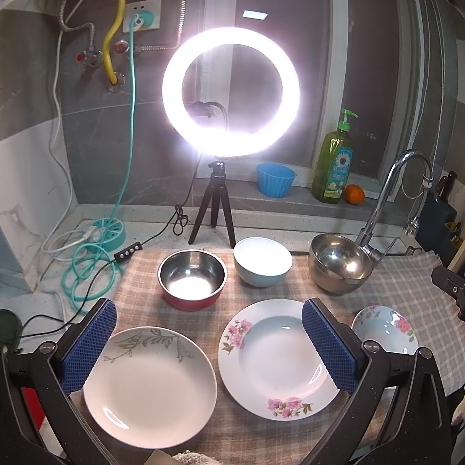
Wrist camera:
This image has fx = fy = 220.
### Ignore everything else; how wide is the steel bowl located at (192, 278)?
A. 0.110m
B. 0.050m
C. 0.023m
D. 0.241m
A. 0.110m

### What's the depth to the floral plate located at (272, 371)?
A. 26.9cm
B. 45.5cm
A. 26.9cm

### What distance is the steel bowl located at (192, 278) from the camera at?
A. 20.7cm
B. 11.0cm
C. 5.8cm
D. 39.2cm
D. 39.2cm

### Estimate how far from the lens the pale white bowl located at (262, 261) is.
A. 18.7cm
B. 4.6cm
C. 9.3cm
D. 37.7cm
D. 37.7cm

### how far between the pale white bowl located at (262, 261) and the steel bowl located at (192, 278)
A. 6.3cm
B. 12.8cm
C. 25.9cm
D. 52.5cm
B. 12.8cm

